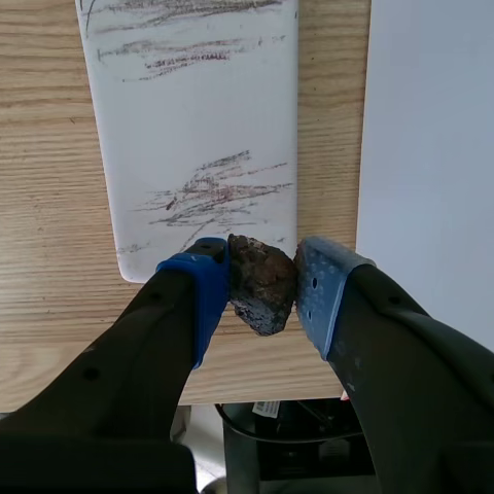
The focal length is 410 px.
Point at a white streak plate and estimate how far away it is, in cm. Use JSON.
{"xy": [192, 113], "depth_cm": 11.8}
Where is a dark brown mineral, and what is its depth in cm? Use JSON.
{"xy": [260, 294], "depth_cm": 12.9}
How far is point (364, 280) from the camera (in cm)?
10.5
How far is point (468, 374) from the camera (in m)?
0.07
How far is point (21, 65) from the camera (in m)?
0.12
